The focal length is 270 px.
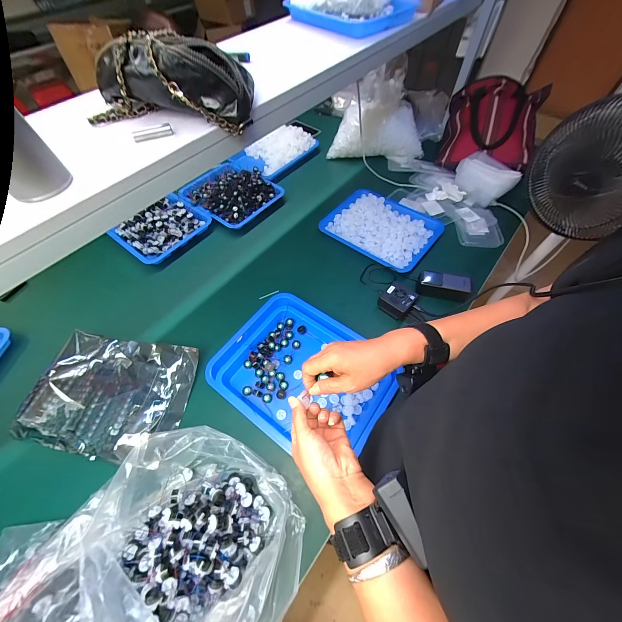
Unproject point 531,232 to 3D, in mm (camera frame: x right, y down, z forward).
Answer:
(733, -262, 891)

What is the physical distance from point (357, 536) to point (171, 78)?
1.879 ft

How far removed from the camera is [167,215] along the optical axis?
0.902 meters

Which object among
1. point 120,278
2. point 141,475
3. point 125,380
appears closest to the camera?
point 141,475

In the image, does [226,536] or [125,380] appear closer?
[226,536]

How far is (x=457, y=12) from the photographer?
0.713m

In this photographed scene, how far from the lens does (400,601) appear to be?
22.1 cm

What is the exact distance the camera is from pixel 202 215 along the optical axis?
0.889 m

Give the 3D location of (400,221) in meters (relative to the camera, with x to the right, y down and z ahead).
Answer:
(0.286, -0.286, 0.855)

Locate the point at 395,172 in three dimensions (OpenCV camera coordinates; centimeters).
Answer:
(29.7, -48.5, 94.2)

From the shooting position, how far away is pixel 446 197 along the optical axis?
2.930 ft

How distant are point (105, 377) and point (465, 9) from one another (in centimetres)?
135.3

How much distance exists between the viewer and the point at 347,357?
1.127 feet

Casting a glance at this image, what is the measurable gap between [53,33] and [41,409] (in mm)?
2385

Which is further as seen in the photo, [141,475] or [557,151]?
[557,151]

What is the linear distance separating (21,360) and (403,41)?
1.221 meters

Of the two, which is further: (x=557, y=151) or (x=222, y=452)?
(x=557, y=151)

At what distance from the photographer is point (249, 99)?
15.87 inches

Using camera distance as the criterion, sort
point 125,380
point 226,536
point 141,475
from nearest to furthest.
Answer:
1. point 226,536
2. point 141,475
3. point 125,380

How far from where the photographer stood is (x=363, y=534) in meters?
0.246

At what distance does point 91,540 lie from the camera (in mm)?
424

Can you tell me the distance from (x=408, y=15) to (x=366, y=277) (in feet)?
1.872

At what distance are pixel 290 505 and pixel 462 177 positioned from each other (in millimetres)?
1021
